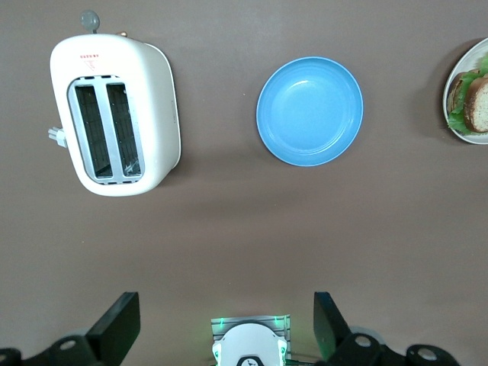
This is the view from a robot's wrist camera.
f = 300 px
(1) Would it be wrong to say the bread slice @ (476, 95) is in the left half of the picture?
Solution: Yes.
(2) Suppose the toaster @ (114, 84) gets towed away from the bread slice @ (476, 95). Which side of the toaster @ (114, 84) is at the front, left or right?
Solution: Left.
